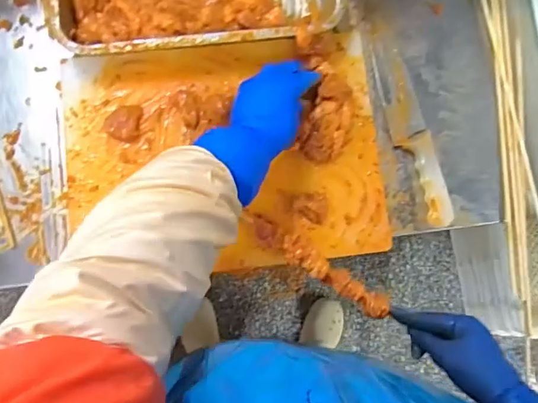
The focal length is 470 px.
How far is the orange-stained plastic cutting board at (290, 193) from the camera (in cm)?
56.5
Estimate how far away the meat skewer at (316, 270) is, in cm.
54.0
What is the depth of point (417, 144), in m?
0.58
